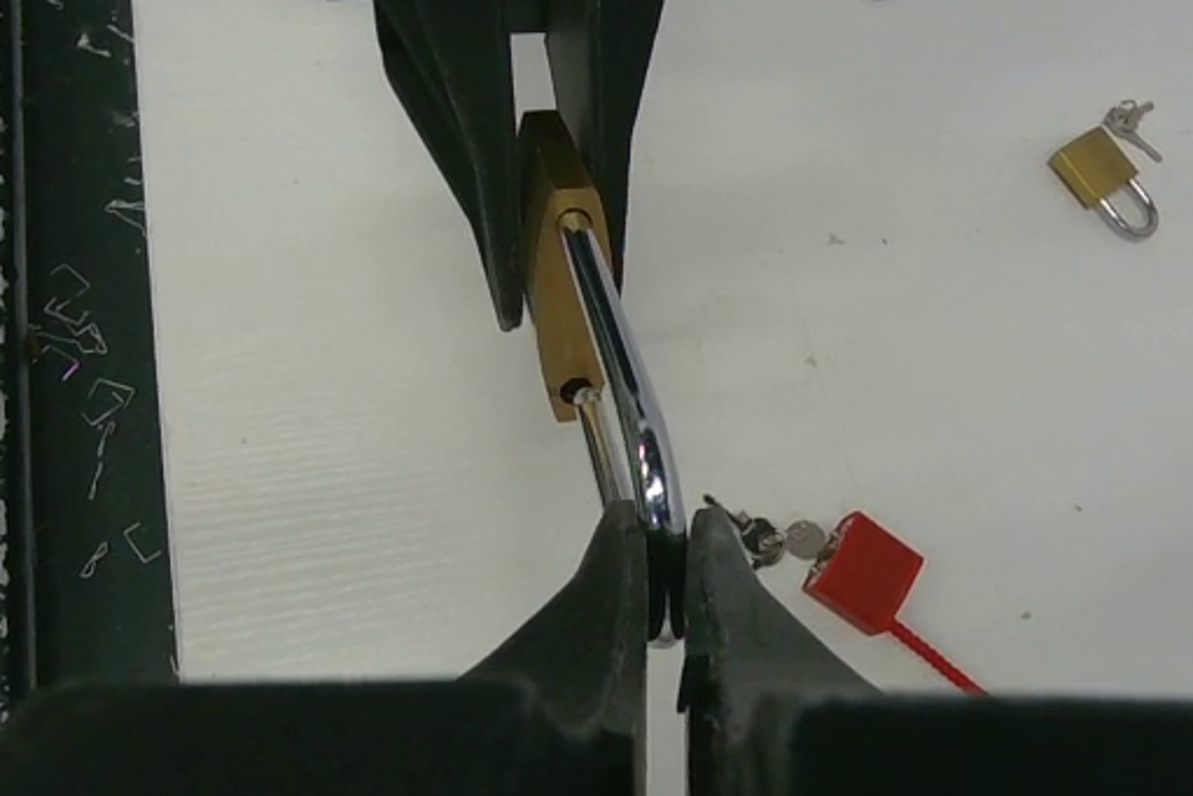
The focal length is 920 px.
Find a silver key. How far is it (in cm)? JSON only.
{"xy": [1121, 120], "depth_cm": 47.1}
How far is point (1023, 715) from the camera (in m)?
0.034
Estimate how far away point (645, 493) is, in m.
0.141
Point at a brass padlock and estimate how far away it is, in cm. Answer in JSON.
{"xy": [1091, 162], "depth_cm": 44.2}
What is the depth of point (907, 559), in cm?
32.9
